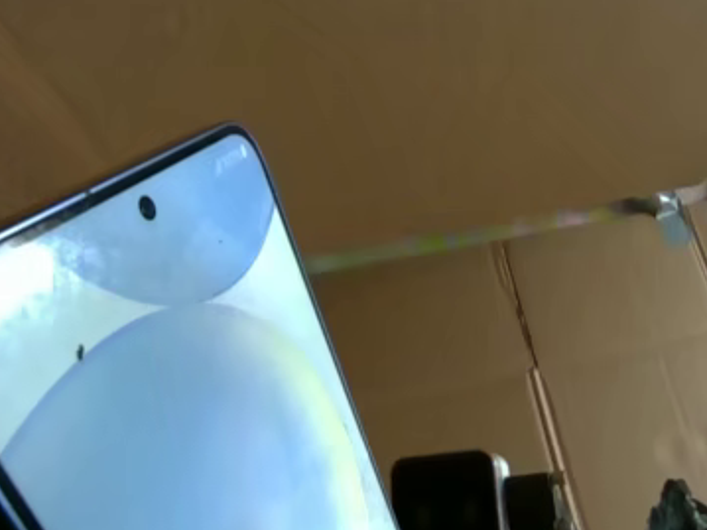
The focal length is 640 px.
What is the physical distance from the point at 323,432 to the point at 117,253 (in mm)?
57

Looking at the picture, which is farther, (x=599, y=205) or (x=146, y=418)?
(x=599, y=205)

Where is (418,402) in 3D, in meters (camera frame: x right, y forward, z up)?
(0.098, 0.945, -0.207)

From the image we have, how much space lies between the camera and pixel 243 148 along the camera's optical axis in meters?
0.111

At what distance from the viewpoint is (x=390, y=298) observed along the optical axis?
1.010 metres

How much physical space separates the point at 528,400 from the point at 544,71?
49.2 centimetres

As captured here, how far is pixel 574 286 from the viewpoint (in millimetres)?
992

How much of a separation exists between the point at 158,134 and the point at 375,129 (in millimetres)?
221

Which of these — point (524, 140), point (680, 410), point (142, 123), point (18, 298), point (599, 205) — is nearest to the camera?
point (18, 298)

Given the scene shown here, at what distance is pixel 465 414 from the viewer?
3.062 ft

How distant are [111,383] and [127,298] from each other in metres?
0.011

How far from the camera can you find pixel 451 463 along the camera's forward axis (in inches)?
9.41

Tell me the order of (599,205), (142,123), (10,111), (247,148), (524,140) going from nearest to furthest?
(247,148)
(10,111)
(142,123)
(524,140)
(599,205)

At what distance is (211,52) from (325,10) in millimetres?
103

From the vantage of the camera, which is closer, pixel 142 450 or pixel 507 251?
pixel 142 450

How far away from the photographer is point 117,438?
0.251ft

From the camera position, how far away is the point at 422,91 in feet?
2.150

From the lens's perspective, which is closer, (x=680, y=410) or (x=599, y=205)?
(x=680, y=410)

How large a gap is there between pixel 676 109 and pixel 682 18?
171mm

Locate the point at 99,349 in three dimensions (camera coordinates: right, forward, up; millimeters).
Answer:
(-29, 76, -10)

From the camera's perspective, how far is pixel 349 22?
55.3 cm

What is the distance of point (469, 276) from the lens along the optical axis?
1.012m

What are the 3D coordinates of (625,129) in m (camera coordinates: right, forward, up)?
(0.341, 0.785, 0.170)
